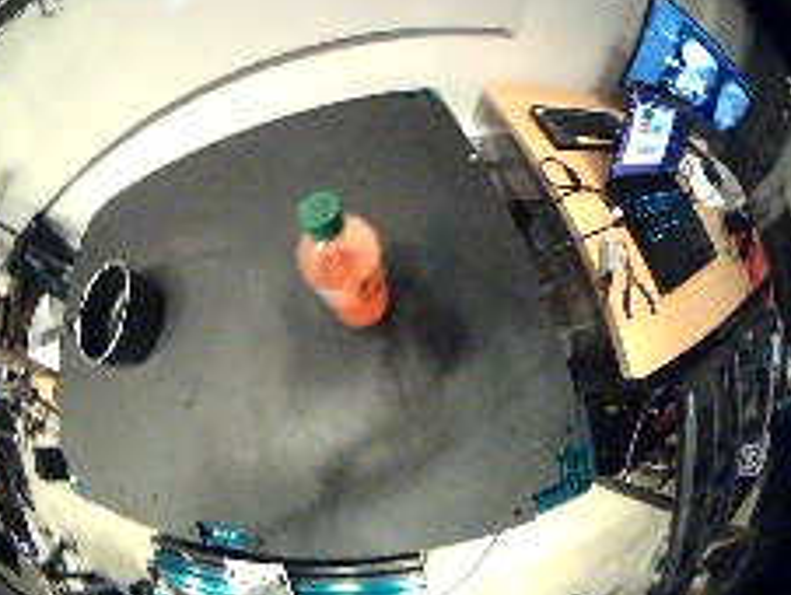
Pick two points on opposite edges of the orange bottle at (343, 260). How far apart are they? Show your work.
True span ≈ 7.1 cm
Endpoints: (299, 260), (383, 260)
Span in pixels = 383 − 299 = 84 px
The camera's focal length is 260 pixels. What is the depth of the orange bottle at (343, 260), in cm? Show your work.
Distance from the camera = focal length × true span ÷ span in pixels = 260 × 7.1 ÷ 84 = 22.0 cm
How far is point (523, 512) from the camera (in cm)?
24.8
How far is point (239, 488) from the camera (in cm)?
30.7
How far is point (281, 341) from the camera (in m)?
0.379
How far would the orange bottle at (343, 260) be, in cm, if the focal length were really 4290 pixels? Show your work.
Distance from the camera = focal length × true span ÷ span in pixels = 4290 × 7.1 ÷ 84 = 362.6 cm
